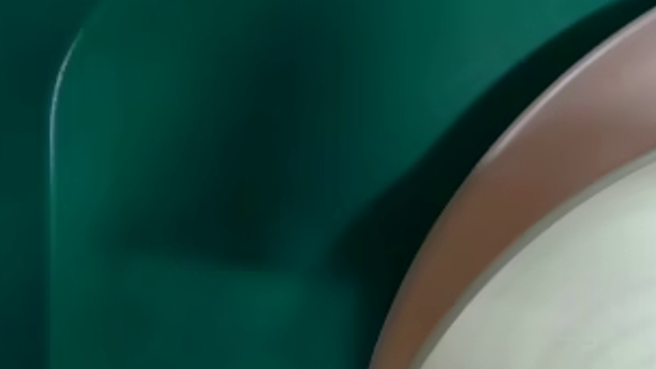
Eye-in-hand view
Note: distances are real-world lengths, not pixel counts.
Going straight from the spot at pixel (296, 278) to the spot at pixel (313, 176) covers 19 mm.
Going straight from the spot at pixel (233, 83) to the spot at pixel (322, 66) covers 15 mm.
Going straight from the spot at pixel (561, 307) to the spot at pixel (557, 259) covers 9 mm.
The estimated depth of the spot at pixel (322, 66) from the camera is 124 mm.
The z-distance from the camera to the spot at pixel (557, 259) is 115 mm.
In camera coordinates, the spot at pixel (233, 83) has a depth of 125 mm.
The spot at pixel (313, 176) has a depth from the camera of 126 mm.
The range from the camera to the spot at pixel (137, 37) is 125 mm.
